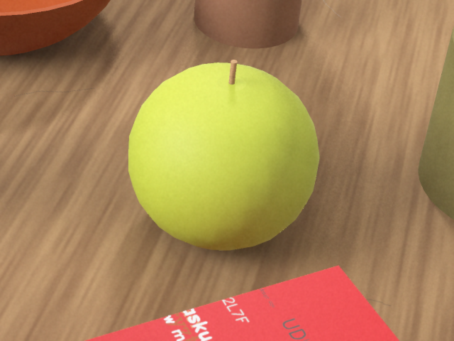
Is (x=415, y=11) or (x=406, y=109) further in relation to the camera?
(x=415, y=11)

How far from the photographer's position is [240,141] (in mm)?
421

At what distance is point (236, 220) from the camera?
42.9 cm

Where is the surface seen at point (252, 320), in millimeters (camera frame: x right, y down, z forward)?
(8, 49, 357)

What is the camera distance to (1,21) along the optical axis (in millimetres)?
516

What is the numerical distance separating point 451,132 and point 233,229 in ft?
0.38

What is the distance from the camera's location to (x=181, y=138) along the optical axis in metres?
0.42

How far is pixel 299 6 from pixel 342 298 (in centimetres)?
27.0

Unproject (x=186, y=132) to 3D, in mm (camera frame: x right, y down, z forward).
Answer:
(-16, -15, 424)

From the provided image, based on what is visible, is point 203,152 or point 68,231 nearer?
point 203,152

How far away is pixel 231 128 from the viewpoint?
42.2cm

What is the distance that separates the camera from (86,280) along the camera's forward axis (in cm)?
44.6

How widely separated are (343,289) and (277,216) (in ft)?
0.23

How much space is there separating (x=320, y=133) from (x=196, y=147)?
0.442 feet

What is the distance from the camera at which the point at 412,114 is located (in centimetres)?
56.4

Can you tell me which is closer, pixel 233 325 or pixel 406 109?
pixel 233 325

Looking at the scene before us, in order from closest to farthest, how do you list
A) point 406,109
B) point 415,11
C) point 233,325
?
point 233,325
point 406,109
point 415,11

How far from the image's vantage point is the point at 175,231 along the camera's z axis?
0.44 metres

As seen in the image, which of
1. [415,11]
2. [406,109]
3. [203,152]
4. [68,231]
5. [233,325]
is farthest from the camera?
[415,11]

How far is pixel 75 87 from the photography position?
554 mm

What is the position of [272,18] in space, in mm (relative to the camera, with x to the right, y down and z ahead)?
(25, -82, 591)

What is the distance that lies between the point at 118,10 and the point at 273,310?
302 millimetres

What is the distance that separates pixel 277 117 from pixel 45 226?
0.378ft
